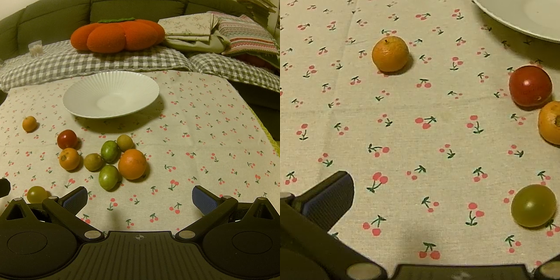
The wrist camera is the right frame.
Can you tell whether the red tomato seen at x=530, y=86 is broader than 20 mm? Yes
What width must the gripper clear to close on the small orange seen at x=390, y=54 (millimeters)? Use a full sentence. The true width of the small orange seen at x=390, y=54 is 36 mm.
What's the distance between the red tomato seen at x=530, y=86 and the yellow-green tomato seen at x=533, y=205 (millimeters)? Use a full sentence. distance from the red tomato seen at x=530, y=86 to the yellow-green tomato seen at x=533, y=205 is roughly 106 mm
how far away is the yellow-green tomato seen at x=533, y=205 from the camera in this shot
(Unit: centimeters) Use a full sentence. The z-distance from the camera to the yellow-green tomato seen at x=533, y=205 is 20 cm.
